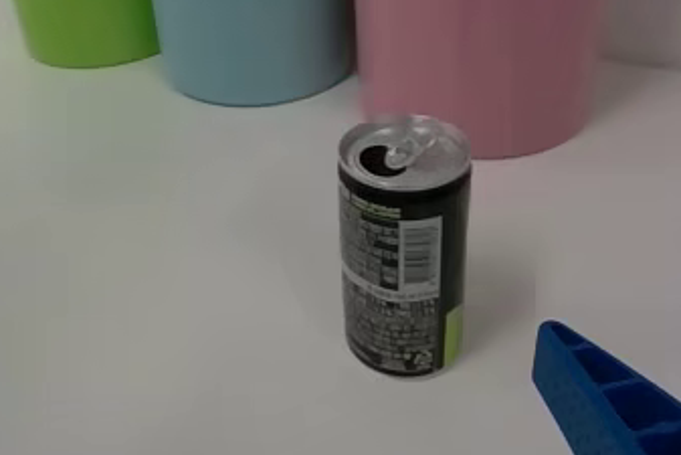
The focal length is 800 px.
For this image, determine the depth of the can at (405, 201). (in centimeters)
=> 29.5 cm from the camera.
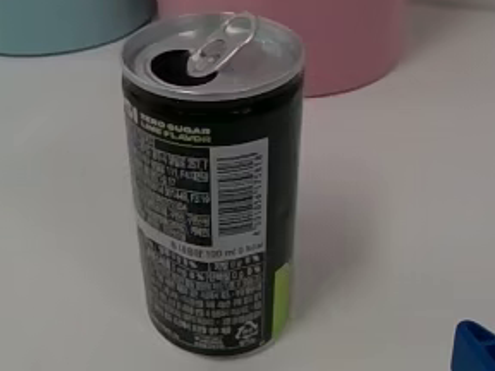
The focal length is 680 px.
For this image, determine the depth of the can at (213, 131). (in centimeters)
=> 17.7 cm from the camera.
